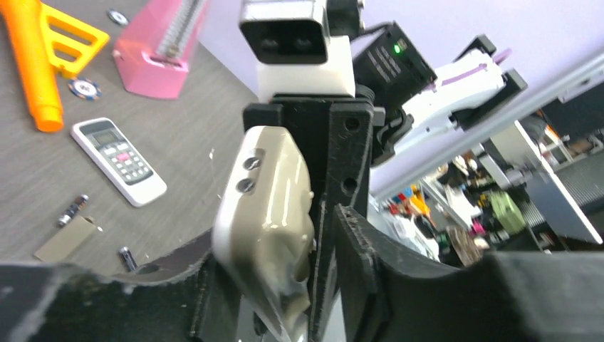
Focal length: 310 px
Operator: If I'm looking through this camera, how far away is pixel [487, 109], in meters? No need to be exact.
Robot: The depth is 0.43 meters.
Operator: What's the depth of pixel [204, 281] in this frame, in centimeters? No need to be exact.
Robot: The depth is 7 centimeters.
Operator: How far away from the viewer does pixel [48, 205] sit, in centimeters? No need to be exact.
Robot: Looks like 34 centimeters.
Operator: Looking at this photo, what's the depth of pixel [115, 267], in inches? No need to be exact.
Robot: Close to 14 inches.
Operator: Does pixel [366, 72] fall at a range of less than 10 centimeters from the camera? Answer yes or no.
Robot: No
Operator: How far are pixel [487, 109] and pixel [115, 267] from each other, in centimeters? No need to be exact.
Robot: Around 52 centimeters, point to point.
